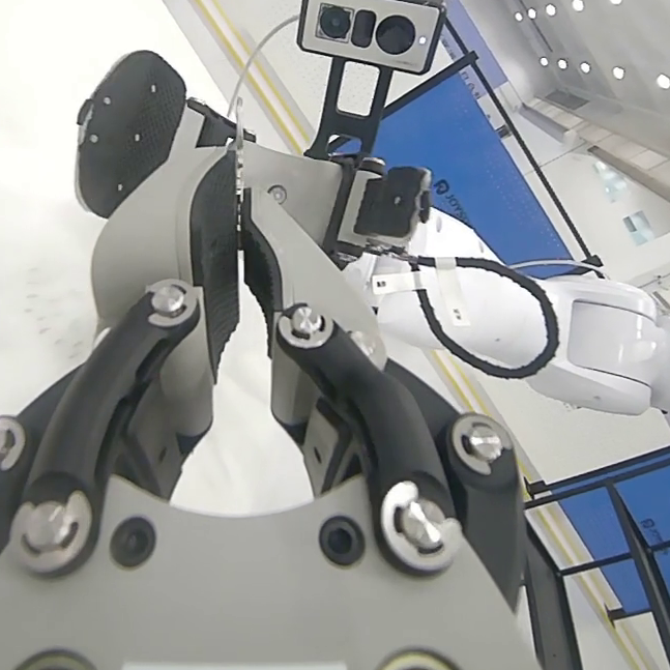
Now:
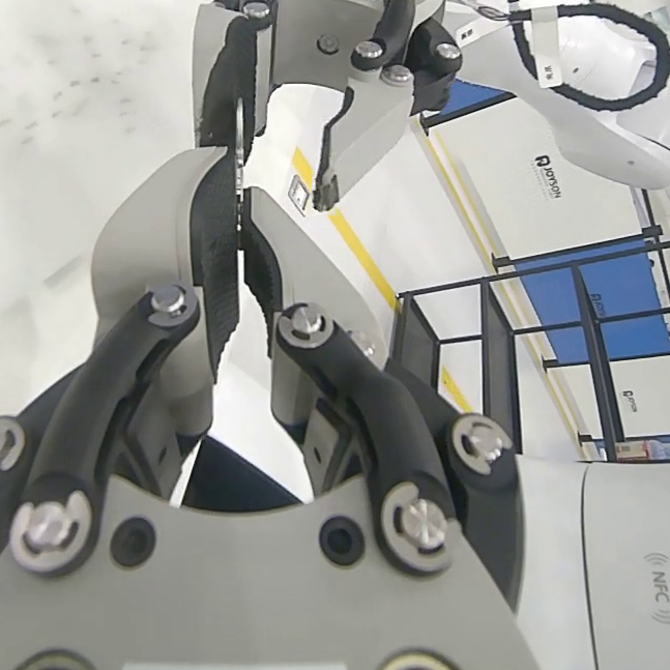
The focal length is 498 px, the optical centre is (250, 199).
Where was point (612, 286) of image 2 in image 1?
[658, 505]
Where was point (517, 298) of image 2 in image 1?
[560, 529]
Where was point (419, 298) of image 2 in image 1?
hidden
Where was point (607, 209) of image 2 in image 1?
[636, 416]
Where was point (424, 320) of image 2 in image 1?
hidden
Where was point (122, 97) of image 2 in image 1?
hidden
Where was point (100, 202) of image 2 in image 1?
hidden
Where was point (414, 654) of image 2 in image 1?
on the gripper
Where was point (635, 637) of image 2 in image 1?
out of view
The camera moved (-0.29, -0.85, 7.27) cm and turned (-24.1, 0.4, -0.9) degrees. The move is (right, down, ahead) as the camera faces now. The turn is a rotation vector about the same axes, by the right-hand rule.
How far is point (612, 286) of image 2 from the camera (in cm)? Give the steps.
In image 1: (658, 505)
Lens distortion: too large to triangulate
Depth ≈ 413.2 cm
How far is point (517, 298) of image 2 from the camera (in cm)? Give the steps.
In image 1: (560, 529)
Lens distortion: too large to triangulate
Depth ≈ 468.8 cm
